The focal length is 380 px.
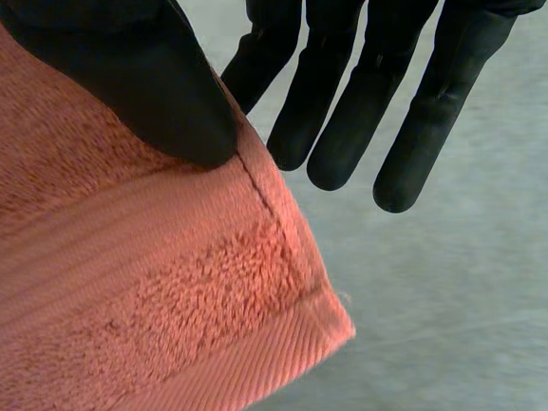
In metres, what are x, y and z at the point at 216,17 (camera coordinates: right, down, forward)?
(-0.097, -0.315, 0.621)

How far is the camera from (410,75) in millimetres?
597

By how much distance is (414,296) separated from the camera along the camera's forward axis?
0.832m

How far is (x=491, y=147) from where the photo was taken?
2.053 ft

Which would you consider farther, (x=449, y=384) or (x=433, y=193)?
(x=449, y=384)

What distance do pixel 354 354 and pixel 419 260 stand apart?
1.165 feet

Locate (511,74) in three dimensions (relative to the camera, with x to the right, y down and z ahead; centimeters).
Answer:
(36.7, -20.3, 56.2)

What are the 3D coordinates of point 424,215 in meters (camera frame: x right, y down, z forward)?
(0.293, 0.020, 0.722)

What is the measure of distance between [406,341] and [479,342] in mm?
163

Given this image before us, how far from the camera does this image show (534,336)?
812 millimetres

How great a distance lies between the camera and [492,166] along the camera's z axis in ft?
2.105

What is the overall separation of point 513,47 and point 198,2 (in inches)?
19.61

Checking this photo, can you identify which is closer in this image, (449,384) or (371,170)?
(371,170)

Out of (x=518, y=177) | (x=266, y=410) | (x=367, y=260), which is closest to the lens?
(x=518, y=177)

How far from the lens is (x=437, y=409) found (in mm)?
1021

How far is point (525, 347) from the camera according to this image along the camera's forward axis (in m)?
0.835

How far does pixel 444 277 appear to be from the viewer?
78.6 cm

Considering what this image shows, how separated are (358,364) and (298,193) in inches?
21.26

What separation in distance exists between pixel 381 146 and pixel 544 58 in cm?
27.2

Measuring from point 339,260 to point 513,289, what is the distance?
362 mm

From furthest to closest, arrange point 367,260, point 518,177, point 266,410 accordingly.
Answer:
point 266,410
point 367,260
point 518,177

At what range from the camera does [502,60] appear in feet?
1.820
